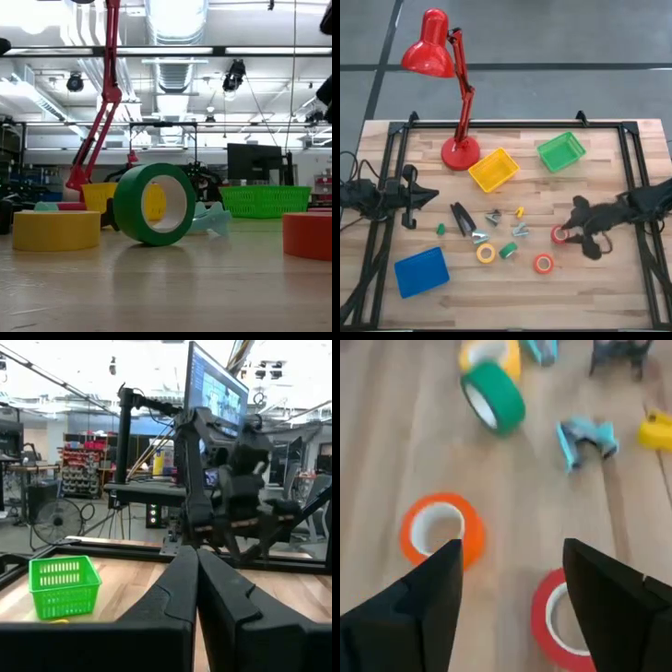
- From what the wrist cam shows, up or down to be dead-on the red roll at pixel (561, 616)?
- down
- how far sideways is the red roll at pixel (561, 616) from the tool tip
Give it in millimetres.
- right by 36mm
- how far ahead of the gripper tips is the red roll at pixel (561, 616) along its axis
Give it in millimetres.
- 65mm
